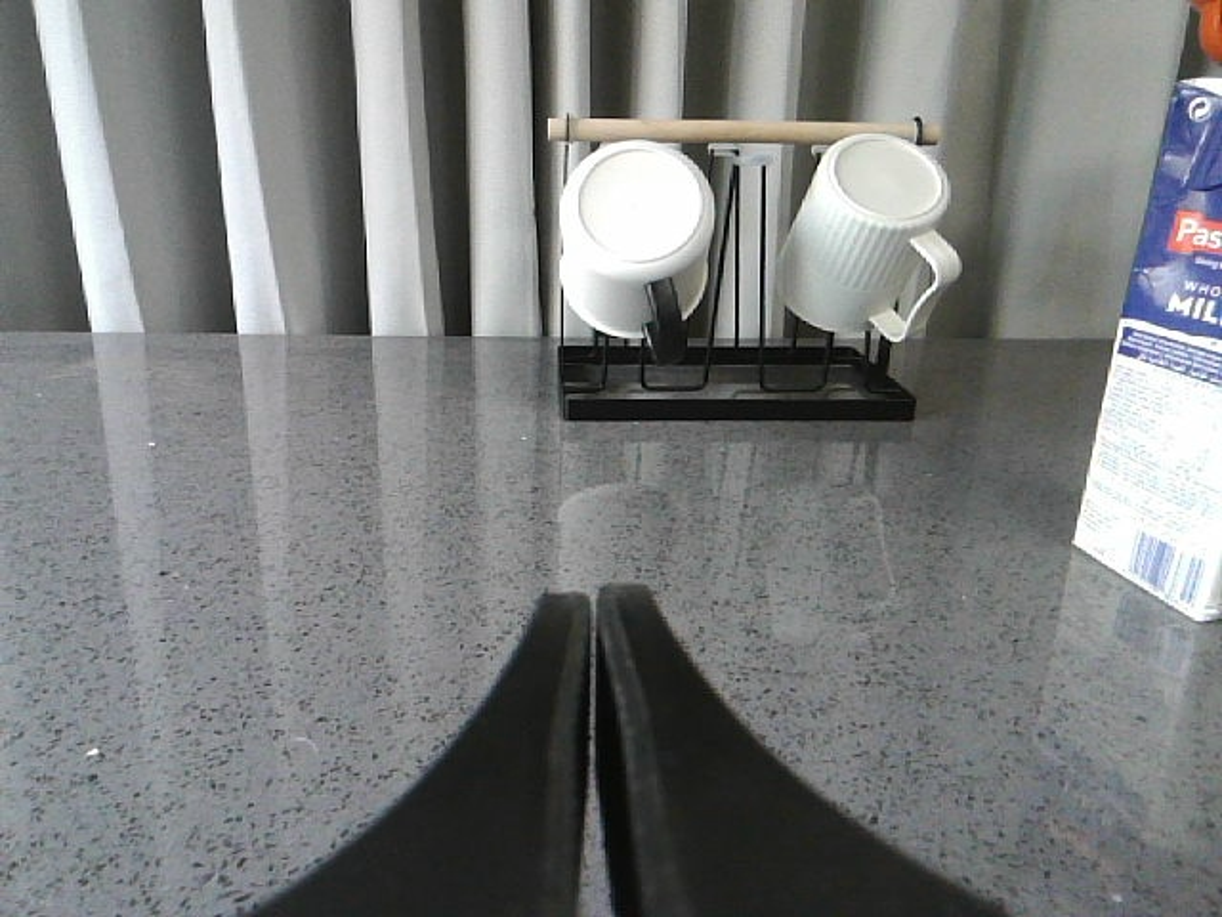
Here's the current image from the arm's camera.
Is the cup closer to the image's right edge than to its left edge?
Yes.
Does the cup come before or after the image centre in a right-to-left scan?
Before.
